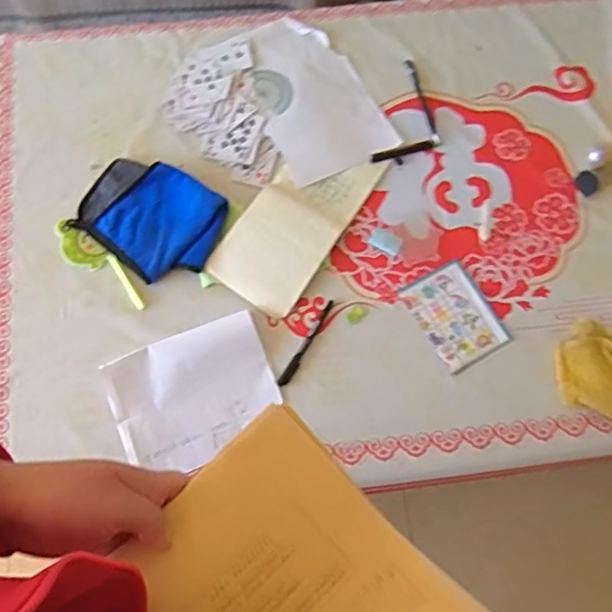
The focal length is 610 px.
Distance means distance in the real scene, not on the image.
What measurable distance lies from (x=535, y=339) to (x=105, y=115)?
697mm

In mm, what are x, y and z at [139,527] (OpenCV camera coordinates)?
(-103, 138, 380)

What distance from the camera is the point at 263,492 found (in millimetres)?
410

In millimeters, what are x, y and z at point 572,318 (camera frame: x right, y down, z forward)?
(363, 17, 833)

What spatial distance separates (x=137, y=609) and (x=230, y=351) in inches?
18.22

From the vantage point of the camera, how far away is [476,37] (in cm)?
97.1

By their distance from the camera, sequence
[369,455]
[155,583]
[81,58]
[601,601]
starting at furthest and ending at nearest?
[601,601] → [81,58] → [369,455] → [155,583]

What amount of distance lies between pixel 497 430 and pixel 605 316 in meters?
0.222

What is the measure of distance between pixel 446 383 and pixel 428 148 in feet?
1.159

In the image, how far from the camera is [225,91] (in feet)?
3.052

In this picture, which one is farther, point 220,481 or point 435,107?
point 435,107

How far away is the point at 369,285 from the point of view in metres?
0.849

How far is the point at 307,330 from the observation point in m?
0.825

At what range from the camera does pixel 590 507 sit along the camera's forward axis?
1277 millimetres

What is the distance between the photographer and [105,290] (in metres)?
0.834

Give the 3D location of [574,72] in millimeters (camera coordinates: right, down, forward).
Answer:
(420, -366, 958)

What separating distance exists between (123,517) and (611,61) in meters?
0.977

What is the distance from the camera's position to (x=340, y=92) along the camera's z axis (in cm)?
93.6

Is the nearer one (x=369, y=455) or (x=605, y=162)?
(x=369, y=455)

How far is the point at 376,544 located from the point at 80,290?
0.583m

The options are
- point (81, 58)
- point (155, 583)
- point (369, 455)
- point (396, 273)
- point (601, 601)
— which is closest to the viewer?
point (155, 583)

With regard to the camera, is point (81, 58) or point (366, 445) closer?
point (366, 445)

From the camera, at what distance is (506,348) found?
0.820 m
